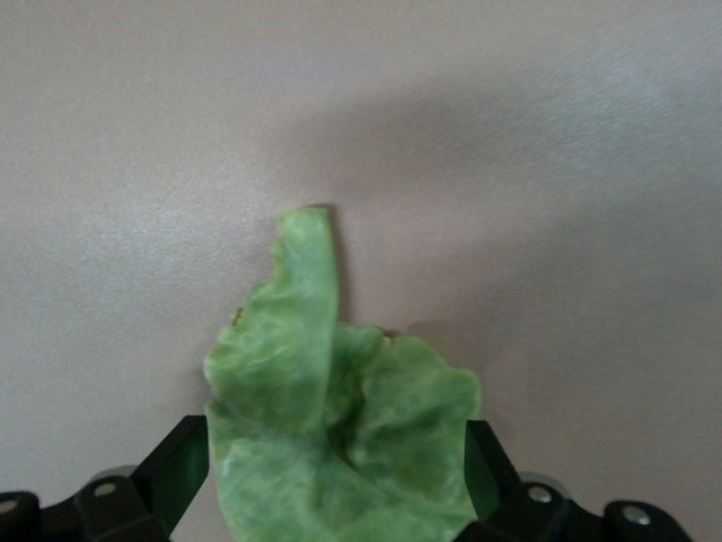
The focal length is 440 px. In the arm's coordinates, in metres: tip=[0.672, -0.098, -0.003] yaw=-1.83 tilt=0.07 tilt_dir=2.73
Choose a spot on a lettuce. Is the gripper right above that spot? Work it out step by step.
Lettuce: at (337, 418)
Going straight down, the gripper lands at: (337, 441)
Error right in the image ≈ 0.001 m
Error up in the image ≈ 0.012 m
Image right, in the arm's axes = (cos(yaw), sin(yaw)) = (cos(-1.83), sin(-1.83)) = (-0.256, -0.967)
Image up, in the arm's axes = (-sin(yaw), cos(yaw)) = (0.967, -0.256)
Move = error right · image right + error up · image up = 0.001 · (-0.256, -0.967) + 0.012 · (0.967, -0.256) = (0.011, -0.004) m
Target = tip + move = (0.672, -0.098) + (0.011, -0.004) = (0.683, -0.102) m
Length of the move = √(0.011² + (-0.004)²) = 0.012 m
Lined up (within 0.02 m)? 0.012 < 0.02, so yes
